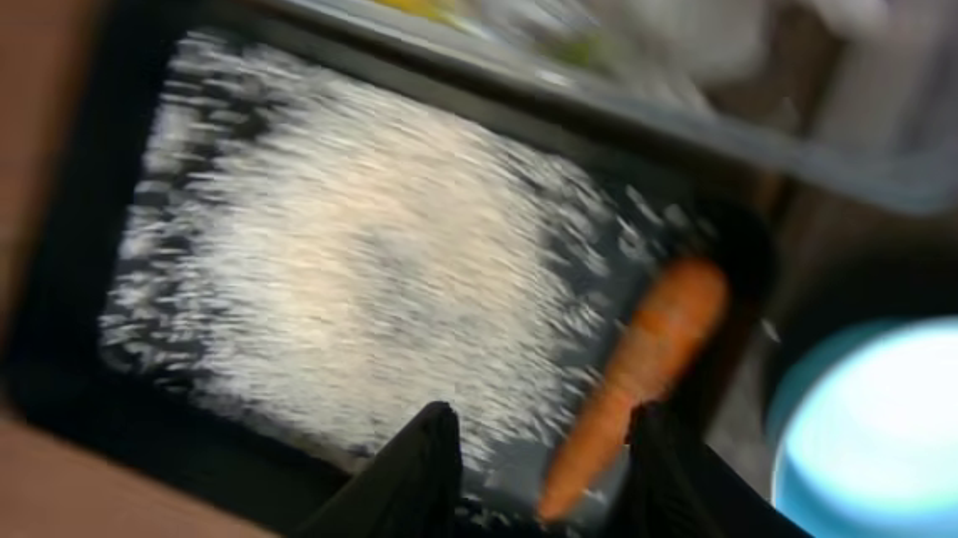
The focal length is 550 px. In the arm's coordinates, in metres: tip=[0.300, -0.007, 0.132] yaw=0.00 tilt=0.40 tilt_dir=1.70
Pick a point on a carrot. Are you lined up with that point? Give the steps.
Carrot: pixel (644, 361)
Going straight down, the gripper lands at: (553, 299)
Error right in the picture: about 0.036 m
Error up in the picture: about -0.020 m
Picture right, in the arm's axes = (cos(yaw), sin(yaw)) = (cos(0.00), sin(0.00)) = (1.000, 0.000)
Picture up, in the arm's axes = (-sin(yaw), cos(yaw)) = (0.000, 1.000)
Move = error right * picture right + error up * picture up = 0.036 * (1.000, 0.000) + (-0.020) * (0.000, 1.000) = (0.036, -0.020) m
Goal = tip + move = (0.300, -0.007) + (0.036, -0.020) = (0.336, -0.027) m
Length of the move = sqrt(0.036^2 + (-0.020)^2) = 0.041 m
Lined up (within 0.02 m)? 0.041 >= 0.02, so no
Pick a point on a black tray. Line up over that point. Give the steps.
Black tray: pixel (61, 361)
Going straight down, the gripper lands at: (553, 299)
Error right in the picture: about -0.220 m
Error up in the picture: about -0.034 m
Picture right, in the arm's axes = (cos(yaw), sin(yaw)) = (cos(0.00), sin(0.00)) = (1.000, 0.000)
Picture up, in the arm's axes = (-sin(yaw), cos(yaw)) = (0.000, 1.000)
Move = error right * picture right + error up * picture up = -0.220 * (1.000, 0.000) + (-0.034) * (0.000, 1.000) = (-0.220, -0.034) m
Goal = tip + move = (0.300, -0.007) + (-0.220, -0.034) = (0.080, -0.041) m
Length of the move = sqrt((-0.220)^2 + (-0.034)^2) = 0.223 m
Lined up before moving (within 0.02 m)? 0.223 >= 0.02, so no
